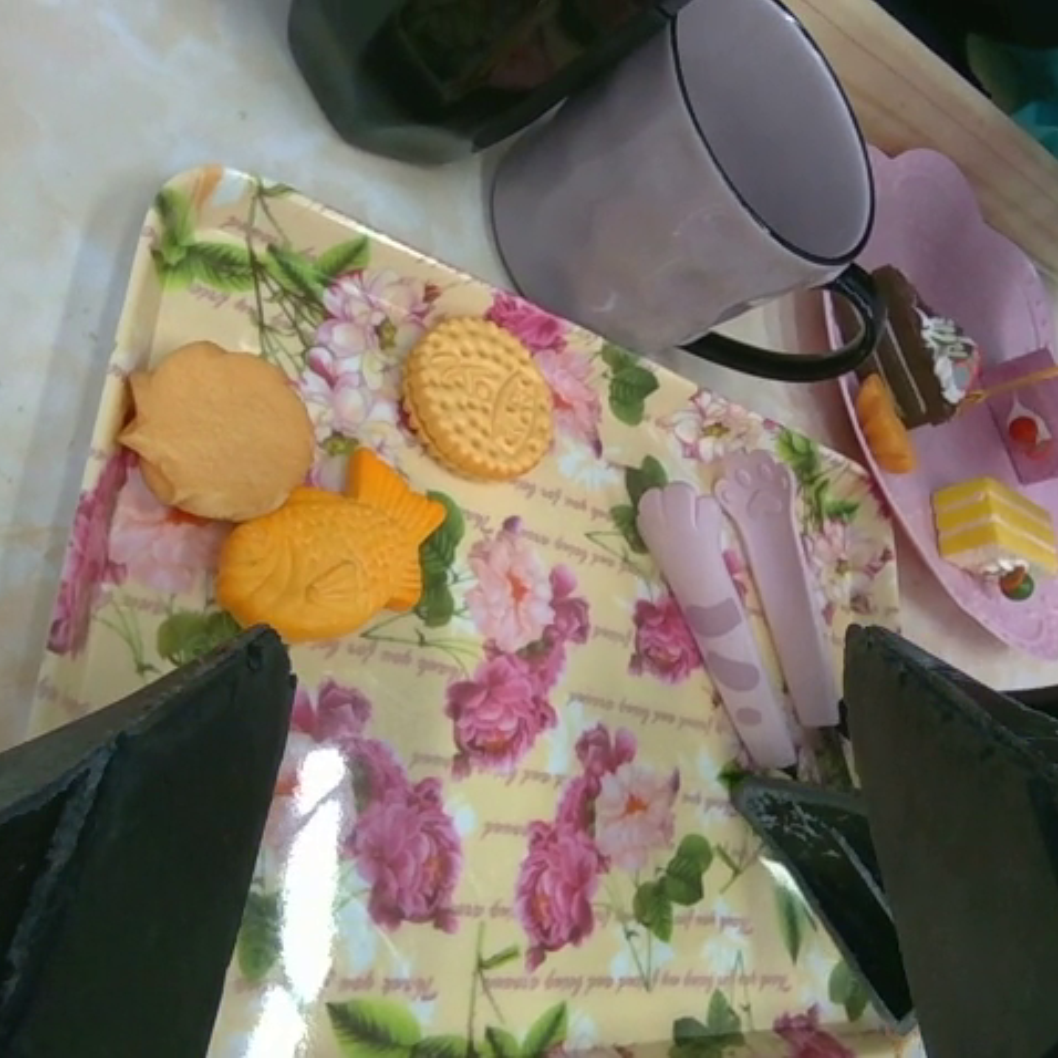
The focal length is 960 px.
Viewing this image upside down (turned, not mirrored), which side of the scalloped orange snack at (317, 565) is the yellow biscuit at (481, 406) on, left or right?
=> Left.
Suppose the yellow biscuit at (481, 406) stays put and the scalloped orange snack at (317, 565) gets nudged away from it. Seen from the camera, does the scalloped orange snack at (317, 565) slide right or left?
=> Left.
If a depth cutoff kept only the closer of the yellow cake at (994, 527) and the scalloped orange snack at (317, 565), would the yellow cake at (994, 527) be cut out?
=> Yes.
